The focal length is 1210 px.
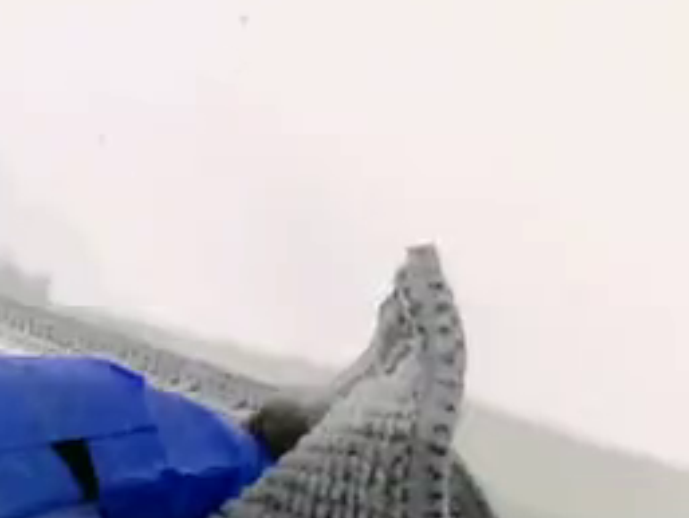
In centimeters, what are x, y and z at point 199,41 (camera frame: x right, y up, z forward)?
(-2.6, 3.8, 22.5)

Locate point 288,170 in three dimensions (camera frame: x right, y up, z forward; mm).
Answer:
(-10, 15, 214)

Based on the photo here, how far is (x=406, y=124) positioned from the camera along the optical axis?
0.651 ft

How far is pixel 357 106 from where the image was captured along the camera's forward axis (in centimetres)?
20.4

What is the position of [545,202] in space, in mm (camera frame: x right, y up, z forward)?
(31, 9, 184)

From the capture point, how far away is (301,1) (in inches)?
8.26

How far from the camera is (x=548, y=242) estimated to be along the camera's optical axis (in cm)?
18.4

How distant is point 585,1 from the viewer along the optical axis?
17.8cm

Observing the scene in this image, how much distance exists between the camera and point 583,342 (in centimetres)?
18.2

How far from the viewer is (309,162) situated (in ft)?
0.692

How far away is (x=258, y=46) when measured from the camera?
0.216 meters

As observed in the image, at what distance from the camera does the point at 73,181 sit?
9.78 inches
